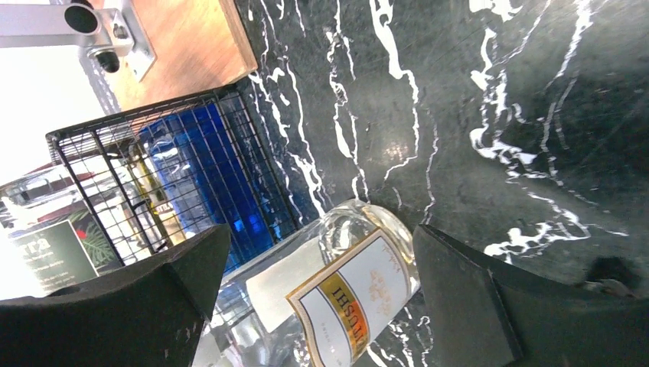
Operator: how far away is point (x=356, y=349) from point (x=123, y=175)
Give it in cm.
Robot: 22.2
Operator: I'm wondering how far point (x=200, y=102) is from point (x=582, y=185). Give it in cm.
Robot: 29.5
Operator: Which one is more in the foreground, point (x=356, y=349) or point (x=534, y=68)?
Robot: point (x=534, y=68)
Operator: Determine whether point (x=582, y=185) is positioned farther from the camera than point (x=123, y=175). True or false?
Robot: False.
